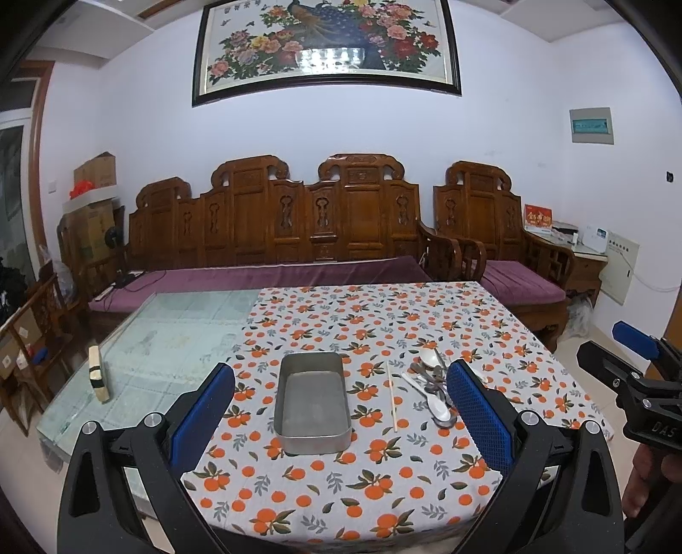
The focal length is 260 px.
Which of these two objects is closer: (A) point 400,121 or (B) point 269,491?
(B) point 269,491

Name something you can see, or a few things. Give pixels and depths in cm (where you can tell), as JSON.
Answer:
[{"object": "small block", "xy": [97, 376]}, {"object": "orange-patterned tablecloth", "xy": [383, 481], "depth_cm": 31.0}, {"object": "carved wooden sofa", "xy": [290, 238], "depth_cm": 153.8}, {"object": "single chopstick", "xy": [391, 394], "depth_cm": 47.7}, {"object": "empty metal tray", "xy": [313, 403], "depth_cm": 46.4}]

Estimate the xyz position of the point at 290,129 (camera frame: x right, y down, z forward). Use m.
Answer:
(-0.309, -0.994, 1.382)

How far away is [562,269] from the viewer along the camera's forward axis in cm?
111.7

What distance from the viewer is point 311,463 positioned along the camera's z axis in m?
0.346

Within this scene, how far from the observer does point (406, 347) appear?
61.7 centimetres

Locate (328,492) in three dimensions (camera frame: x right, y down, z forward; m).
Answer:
(-0.018, 0.295, 0.297)

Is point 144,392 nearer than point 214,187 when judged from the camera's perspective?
Yes

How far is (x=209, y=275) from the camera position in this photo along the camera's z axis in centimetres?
141.4

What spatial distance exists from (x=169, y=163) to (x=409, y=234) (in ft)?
5.707

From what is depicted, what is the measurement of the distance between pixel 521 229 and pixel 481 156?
587 mm

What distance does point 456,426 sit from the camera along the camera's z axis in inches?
15.42

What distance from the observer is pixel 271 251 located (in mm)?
1549

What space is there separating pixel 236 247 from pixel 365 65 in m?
1.446

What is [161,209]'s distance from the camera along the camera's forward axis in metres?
1.484

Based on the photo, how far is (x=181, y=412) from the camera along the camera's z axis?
0.071m

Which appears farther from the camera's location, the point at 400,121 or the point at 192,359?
the point at 400,121

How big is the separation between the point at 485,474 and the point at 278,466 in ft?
1.086
